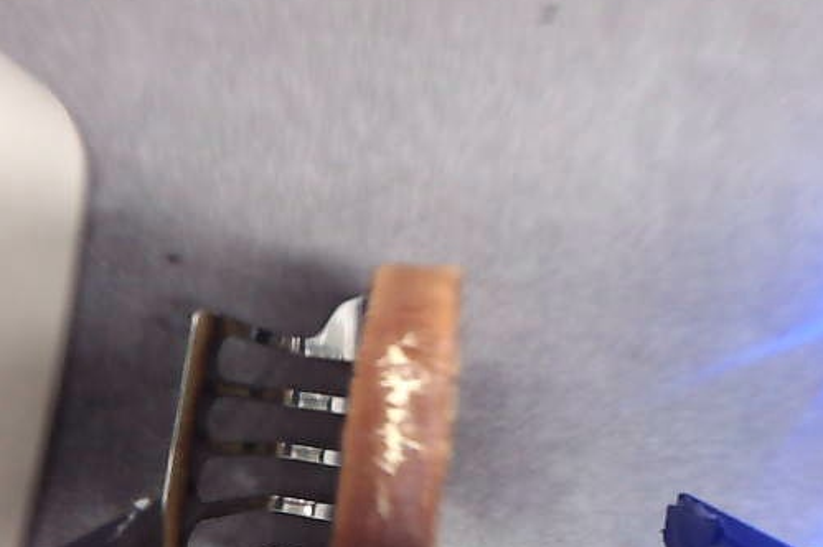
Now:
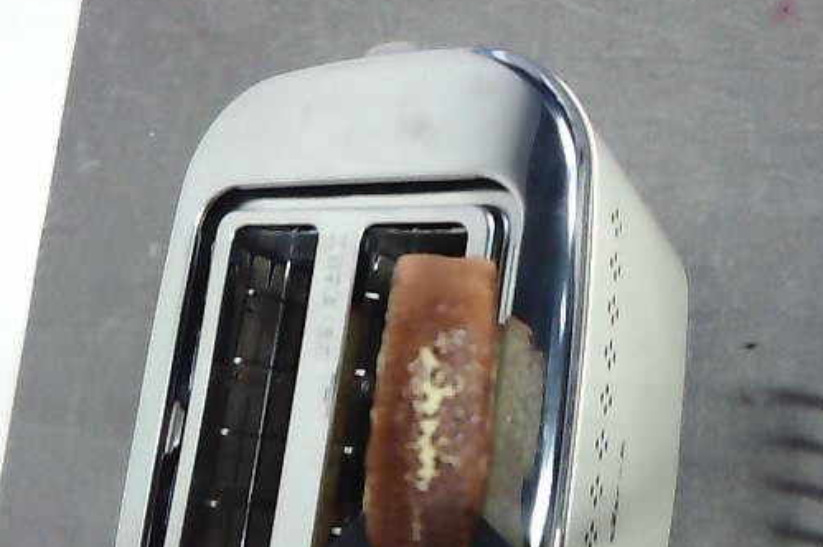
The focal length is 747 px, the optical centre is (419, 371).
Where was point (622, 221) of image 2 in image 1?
out of view
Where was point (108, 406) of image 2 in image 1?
out of view
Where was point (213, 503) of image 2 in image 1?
out of view
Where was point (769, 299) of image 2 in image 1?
[197, 202]
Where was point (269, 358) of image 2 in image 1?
out of view
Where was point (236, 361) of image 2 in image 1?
out of view
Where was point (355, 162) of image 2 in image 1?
out of view
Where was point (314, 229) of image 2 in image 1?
out of view
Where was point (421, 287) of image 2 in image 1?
moved
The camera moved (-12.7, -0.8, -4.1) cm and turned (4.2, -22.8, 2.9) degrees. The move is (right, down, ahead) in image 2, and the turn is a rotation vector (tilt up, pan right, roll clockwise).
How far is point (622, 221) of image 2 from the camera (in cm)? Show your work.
Match in image 1: out of view, so can't triangulate
Depth by eye ≈ 23.5 cm
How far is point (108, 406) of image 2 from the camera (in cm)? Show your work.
Match in image 1: out of view, so can't triangulate
Depth by eye ≈ 53.8 cm
